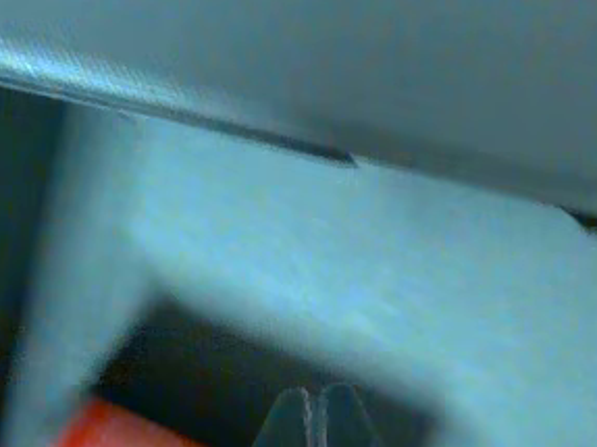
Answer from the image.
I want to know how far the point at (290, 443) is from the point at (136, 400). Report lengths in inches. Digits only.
5
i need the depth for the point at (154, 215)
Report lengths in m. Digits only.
0.19
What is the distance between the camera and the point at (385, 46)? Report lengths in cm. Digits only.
12
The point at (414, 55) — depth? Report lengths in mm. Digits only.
117
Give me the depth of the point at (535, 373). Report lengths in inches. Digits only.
8
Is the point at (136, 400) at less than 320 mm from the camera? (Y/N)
Y.
